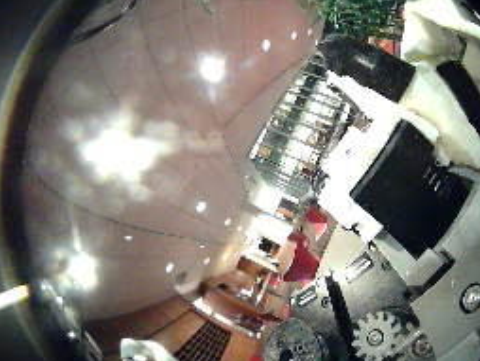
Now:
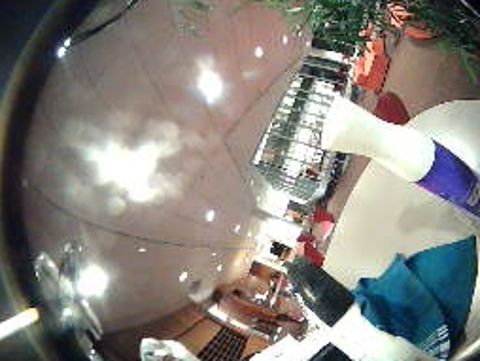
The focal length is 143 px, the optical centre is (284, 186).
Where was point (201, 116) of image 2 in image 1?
[201, 104]
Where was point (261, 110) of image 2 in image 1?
[262, 104]
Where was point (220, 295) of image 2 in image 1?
[205, 289]
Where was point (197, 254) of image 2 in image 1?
[185, 245]
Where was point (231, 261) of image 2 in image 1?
[219, 255]
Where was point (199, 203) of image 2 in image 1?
[191, 193]
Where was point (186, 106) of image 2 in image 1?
[186, 92]
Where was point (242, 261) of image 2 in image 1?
[230, 256]
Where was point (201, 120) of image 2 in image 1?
[200, 107]
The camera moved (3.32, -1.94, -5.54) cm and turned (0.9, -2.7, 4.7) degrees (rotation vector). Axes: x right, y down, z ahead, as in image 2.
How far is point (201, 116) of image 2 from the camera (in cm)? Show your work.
In image 1: (201, 104)
Lens distortion: too large to triangulate
Depth by eye ≈ 216.6 cm
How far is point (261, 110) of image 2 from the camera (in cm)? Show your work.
In image 1: (262, 104)
Lens distortion: too large to triangulate
Depth by eye ≈ 386.4 cm
